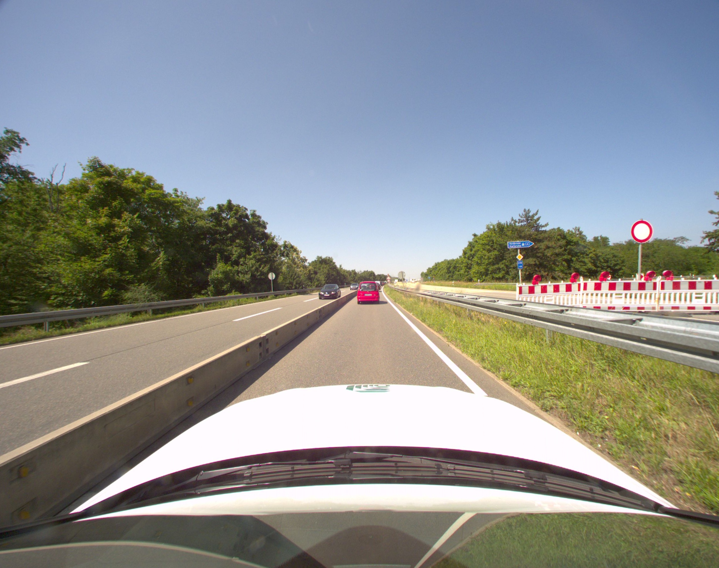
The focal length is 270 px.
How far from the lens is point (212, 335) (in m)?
8.19

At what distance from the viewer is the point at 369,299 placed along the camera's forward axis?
62.0 ft

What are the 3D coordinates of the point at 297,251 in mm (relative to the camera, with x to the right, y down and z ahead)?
(-12663, -5887, 51079)

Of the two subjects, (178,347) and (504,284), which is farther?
(504,284)

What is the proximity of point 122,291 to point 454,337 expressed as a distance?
18.3 metres

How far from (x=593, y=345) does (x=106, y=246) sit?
23002 mm

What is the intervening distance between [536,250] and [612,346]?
43.2 m

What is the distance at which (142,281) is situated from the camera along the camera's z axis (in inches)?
663

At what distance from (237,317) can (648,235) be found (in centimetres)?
1616

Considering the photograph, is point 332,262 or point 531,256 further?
point 332,262

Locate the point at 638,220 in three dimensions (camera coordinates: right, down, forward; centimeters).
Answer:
(896, -198, 880)

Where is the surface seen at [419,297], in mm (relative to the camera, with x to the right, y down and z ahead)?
(3439, 952, 16978)

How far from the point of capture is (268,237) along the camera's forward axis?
37.5 m

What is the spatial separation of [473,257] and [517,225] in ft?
47.2

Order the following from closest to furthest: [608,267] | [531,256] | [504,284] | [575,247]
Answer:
[504,284], [531,256], [575,247], [608,267]

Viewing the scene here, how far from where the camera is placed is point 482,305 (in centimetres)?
735

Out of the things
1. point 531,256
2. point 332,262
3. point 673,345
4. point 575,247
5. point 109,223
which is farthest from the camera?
point 332,262

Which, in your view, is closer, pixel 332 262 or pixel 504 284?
pixel 504 284

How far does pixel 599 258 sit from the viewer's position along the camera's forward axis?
5191 centimetres

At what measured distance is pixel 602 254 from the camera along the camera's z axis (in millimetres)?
51961

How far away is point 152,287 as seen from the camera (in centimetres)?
1681

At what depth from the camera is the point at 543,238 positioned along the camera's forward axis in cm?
4167

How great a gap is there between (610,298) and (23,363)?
22.4m
